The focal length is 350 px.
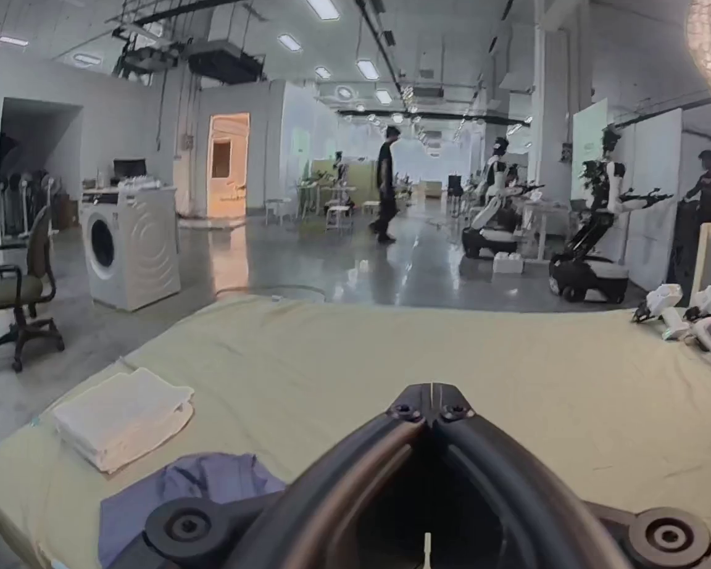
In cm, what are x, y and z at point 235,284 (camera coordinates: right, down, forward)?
(-109.6, 2.1, 311.2)

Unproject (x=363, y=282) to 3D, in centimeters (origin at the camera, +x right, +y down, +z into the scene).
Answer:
(7.6, -1.9, 328.0)

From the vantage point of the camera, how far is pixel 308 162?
25.554ft

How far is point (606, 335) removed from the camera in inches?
36.51

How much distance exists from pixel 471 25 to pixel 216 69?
5722 millimetres

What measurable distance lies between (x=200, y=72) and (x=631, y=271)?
8166 millimetres

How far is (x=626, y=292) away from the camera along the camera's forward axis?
2.608m

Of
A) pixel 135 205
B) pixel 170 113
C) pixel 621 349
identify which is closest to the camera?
pixel 621 349

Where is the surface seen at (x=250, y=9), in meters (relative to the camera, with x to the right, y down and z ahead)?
(-2.754, -5.960, 6.111)

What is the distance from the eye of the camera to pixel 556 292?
275.9cm

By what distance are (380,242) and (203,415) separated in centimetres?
473.0

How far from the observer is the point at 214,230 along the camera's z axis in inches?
233.70

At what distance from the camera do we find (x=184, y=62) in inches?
245.83

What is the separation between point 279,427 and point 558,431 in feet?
1.737

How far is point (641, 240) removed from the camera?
2.626 m

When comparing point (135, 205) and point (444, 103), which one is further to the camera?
point (444, 103)

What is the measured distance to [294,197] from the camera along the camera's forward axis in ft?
24.708

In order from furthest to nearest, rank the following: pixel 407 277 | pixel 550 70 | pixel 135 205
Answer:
1. pixel 550 70
2. pixel 407 277
3. pixel 135 205

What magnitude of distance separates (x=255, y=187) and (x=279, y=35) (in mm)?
3630

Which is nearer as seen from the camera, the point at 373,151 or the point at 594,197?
the point at 594,197

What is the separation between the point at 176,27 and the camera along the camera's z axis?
5.700 metres

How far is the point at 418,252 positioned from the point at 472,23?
5863 millimetres

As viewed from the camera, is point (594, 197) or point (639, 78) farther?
point (639, 78)
